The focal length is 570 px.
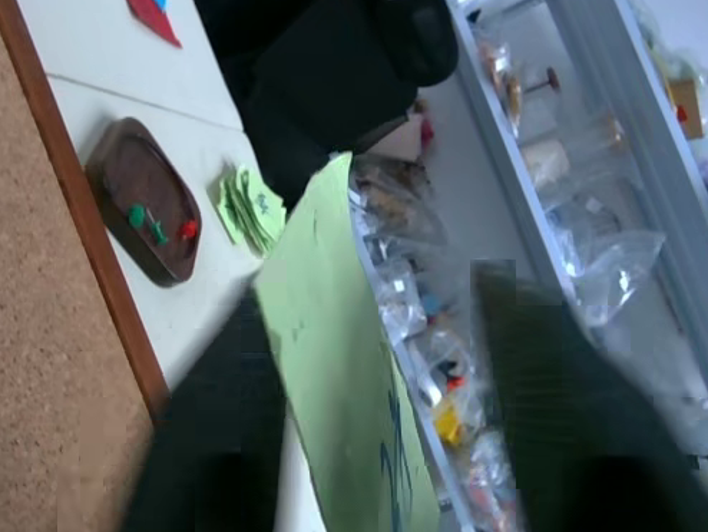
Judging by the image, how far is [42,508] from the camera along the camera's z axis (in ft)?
0.60

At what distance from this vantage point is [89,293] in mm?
242

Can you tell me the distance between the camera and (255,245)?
50.4 cm

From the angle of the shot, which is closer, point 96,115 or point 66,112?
point 66,112

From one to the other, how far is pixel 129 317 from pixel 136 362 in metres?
0.02

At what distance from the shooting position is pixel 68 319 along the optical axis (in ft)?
0.73

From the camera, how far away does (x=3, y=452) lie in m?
0.17

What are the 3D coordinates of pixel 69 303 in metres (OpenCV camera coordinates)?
(-0.117, 0.015, 0.227)

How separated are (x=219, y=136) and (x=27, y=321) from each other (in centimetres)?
34.1

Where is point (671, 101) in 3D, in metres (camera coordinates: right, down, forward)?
(0.794, -0.414, 1.412)

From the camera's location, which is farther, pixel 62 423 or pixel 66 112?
pixel 66 112

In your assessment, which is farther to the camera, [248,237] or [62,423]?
[248,237]

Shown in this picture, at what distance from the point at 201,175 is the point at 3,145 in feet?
0.75

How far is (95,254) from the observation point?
251 millimetres

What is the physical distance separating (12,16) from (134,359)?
168 mm

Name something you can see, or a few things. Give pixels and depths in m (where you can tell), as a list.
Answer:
- tray [145, 202]: 0.309 m
- green note [341, 366]

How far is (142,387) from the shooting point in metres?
0.26

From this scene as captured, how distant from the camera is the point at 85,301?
0.778ft
